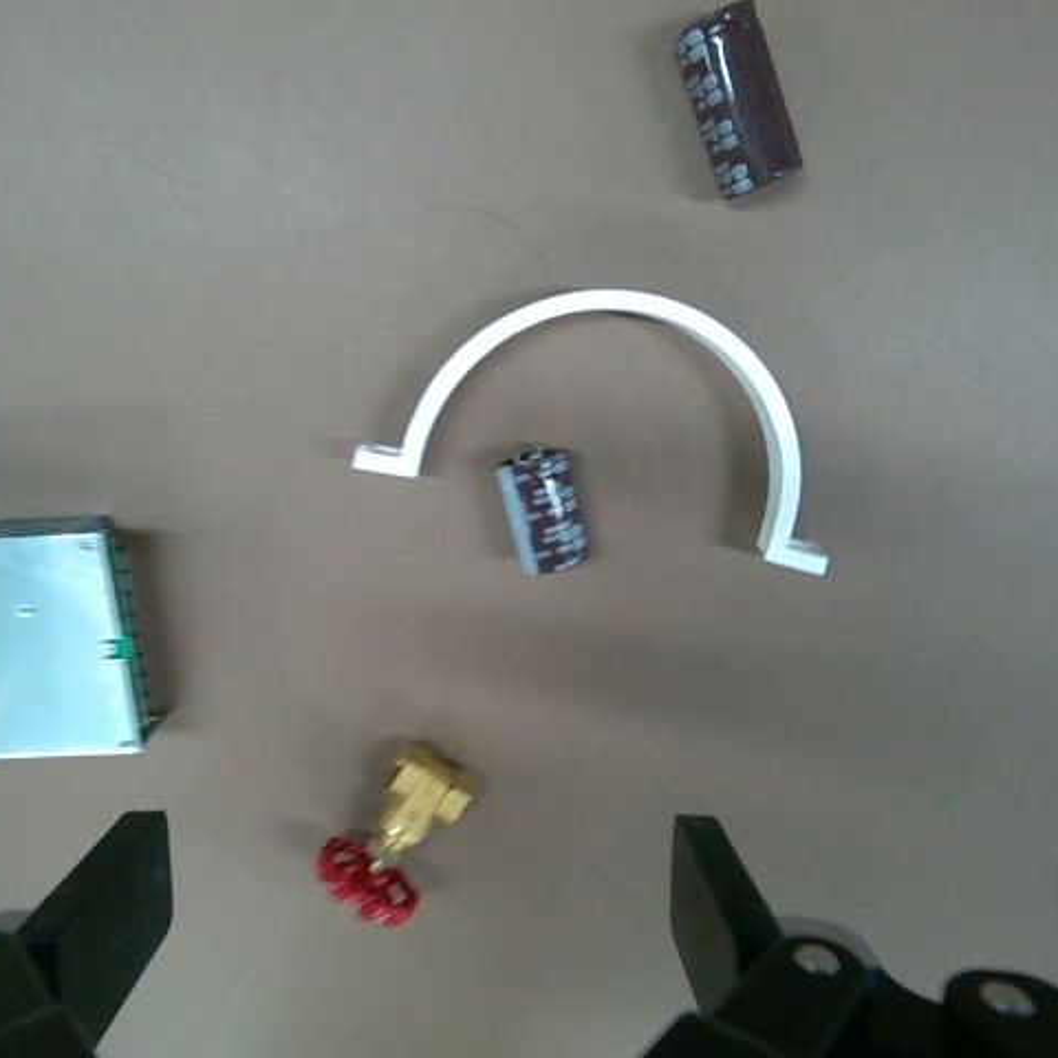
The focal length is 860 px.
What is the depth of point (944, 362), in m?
0.35
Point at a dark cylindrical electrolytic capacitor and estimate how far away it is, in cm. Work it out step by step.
Position in the image: (724, 56)
Endpoints: (698, 111), (778, 87)
Span in the image = √((778 − 698)² + (111 − 87)²) = 84 px
Real span ≈ 2.8 cm
Distance = focal length × real span / span in the image = 860 × 2.8 / 84 = 28.7 cm
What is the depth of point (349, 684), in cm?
39.4
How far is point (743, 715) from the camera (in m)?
0.40
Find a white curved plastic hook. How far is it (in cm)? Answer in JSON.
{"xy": [402, 461], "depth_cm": 34.1}
